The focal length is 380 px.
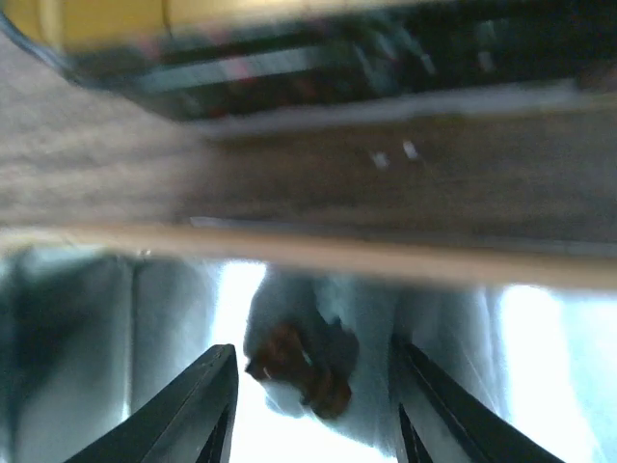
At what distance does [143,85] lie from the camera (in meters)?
0.06

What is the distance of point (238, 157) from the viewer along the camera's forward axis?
0.353 ft

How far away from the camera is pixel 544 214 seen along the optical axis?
93mm

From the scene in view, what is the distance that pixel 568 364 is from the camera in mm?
91

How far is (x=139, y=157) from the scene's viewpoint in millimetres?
114

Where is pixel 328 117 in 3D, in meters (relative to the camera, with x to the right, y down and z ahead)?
(0.005, -0.028, 0.092)

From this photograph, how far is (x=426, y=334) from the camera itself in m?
0.10

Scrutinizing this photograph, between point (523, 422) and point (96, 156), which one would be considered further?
point (96, 156)

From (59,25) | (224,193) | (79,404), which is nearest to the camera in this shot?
(59,25)

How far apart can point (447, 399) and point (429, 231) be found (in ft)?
0.15

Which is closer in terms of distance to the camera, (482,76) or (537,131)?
(482,76)

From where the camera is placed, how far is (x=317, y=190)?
0.10 meters

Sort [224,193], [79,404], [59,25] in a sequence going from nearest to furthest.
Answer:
[59,25] → [79,404] → [224,193]

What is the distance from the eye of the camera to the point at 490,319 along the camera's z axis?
0.09 metres

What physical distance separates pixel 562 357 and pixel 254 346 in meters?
0.08

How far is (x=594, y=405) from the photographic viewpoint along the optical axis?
9.1cm

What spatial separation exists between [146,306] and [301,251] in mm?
50

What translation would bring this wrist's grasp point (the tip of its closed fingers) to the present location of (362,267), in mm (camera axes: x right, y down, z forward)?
(13, -25, 4)

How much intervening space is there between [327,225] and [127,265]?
5.8 centimetres

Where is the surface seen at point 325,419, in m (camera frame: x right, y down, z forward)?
(0.005, 0.051, 0.101)

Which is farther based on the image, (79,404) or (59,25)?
(79,404)

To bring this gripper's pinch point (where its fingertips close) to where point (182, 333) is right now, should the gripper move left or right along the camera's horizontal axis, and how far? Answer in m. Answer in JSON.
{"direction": "left", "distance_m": 0.038}

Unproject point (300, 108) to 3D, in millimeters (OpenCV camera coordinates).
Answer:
(-1, -28, 84)

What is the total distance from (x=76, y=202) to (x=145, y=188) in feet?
0.08

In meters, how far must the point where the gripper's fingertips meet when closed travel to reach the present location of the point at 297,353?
0.007

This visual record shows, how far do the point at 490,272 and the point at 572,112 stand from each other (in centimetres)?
4.4

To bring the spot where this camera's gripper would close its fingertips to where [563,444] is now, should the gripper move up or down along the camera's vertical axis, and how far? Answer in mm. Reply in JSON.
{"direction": "down", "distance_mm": 18}
